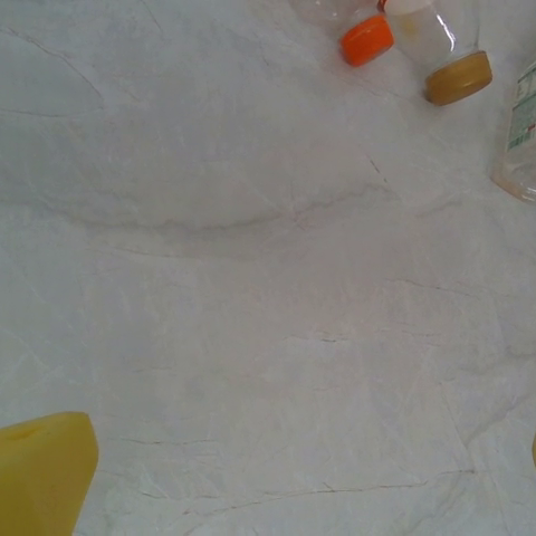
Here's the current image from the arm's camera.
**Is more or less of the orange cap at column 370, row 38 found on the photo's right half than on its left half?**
more

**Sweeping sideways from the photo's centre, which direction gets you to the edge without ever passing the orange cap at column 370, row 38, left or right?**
left

